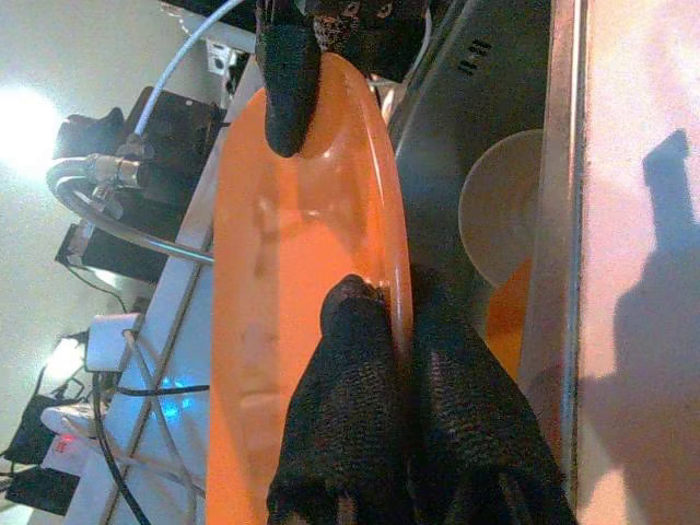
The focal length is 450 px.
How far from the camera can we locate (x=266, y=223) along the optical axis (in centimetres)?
22.1

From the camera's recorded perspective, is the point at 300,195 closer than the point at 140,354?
Yes

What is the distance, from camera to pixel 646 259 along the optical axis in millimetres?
168

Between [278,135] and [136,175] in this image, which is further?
[136,175]

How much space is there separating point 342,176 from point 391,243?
0.261 ft

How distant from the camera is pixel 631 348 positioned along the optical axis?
160 millimetres

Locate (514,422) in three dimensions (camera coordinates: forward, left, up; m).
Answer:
(0.061, -0.022, -0.021)

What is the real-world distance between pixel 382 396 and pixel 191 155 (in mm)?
656

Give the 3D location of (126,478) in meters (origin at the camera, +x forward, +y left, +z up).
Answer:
(0.489, 0.257, -0.236)

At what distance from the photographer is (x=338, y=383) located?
0.215 ft

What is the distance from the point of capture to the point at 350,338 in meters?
0.072

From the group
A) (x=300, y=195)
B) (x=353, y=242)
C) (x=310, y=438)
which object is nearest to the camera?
(x=310, y=438)

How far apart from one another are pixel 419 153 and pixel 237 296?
0.383 m

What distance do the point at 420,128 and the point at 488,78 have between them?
103mm

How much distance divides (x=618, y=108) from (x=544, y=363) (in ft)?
0.387

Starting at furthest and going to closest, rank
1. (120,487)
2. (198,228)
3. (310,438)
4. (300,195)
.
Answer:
1. (198,228)
2. (120,487)
3. (300,195)
4. (310,438)

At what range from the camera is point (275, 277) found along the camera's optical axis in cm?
21.4

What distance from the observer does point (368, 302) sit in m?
0.081

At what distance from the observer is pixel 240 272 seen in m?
0.245

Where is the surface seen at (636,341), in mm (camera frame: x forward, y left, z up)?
(160, -102, -27)

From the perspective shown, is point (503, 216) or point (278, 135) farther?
point (503, 216)

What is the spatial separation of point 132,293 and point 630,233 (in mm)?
687

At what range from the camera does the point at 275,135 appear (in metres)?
0.172
